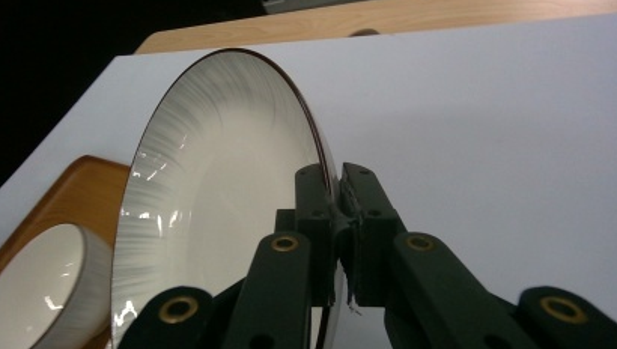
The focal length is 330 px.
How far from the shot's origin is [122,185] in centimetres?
40.1

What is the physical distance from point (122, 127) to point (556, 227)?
21.03 inches

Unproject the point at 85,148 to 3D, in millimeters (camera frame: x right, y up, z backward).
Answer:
(-352, 42, -507)

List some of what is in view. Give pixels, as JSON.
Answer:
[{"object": "plate", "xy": [211, 188]}]

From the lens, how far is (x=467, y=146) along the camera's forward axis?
0.823 ft

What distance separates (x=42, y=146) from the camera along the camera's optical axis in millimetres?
570

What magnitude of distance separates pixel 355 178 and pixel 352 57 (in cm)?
29.7

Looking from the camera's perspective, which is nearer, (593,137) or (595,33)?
(593,137)

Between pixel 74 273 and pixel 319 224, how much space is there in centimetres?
32.1

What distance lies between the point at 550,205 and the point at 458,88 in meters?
0.12

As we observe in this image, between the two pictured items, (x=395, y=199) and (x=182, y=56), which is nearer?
(x=395, y=199)

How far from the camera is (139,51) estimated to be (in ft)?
2.26

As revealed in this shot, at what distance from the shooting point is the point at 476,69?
0.29 metres

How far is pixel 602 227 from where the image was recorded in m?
0.19

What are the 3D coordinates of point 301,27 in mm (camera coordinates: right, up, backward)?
(-10, 215, -476)

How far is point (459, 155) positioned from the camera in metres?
0.25

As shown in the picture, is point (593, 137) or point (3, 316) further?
point (3, 316)

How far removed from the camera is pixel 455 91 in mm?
283
